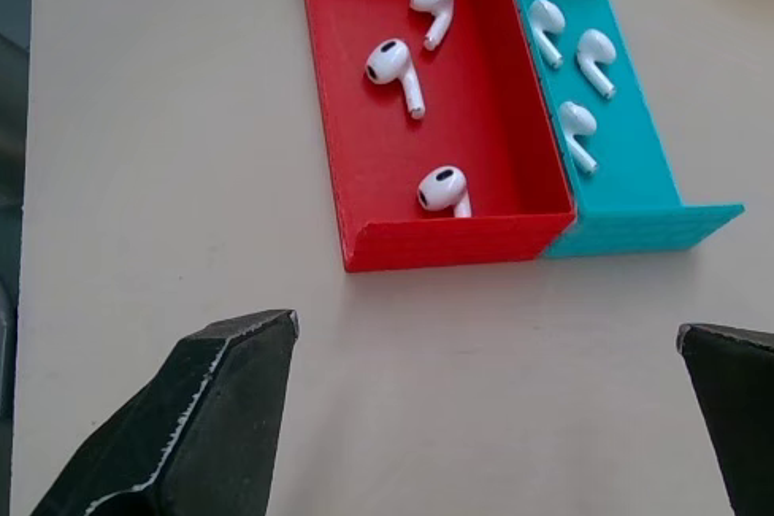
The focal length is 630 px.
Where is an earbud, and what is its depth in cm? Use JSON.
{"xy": [390, 64], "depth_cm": 23.5}
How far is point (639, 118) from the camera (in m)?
0.276
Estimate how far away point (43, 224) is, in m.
0.188
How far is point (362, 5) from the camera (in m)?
0.255
